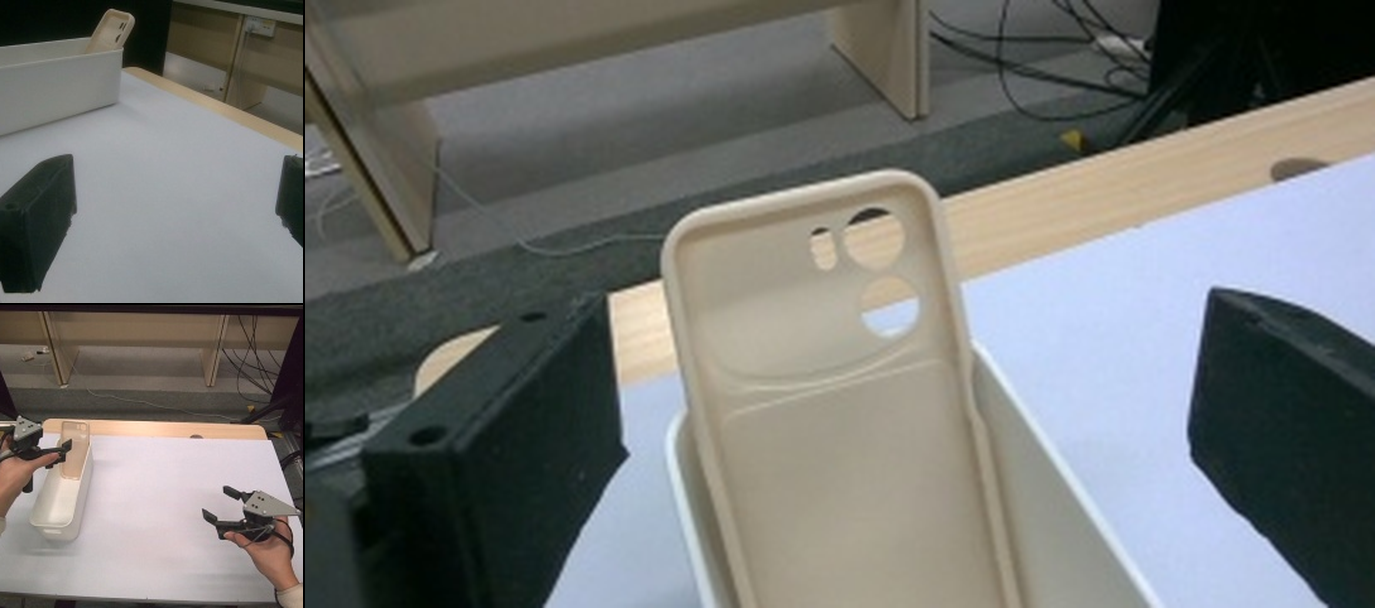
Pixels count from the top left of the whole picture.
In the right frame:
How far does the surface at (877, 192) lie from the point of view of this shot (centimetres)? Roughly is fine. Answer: Approx. 22 cm.
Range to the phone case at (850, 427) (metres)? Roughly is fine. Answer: Approx. 0.22 m.
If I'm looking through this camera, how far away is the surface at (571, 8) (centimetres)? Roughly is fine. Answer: Approx. 149 cm.
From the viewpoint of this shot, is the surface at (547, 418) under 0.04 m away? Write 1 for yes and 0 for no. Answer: 0
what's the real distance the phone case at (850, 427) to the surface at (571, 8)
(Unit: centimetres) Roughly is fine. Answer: Approx. 153 cm.
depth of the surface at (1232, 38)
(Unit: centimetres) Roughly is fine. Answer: Approx. 133 cm.
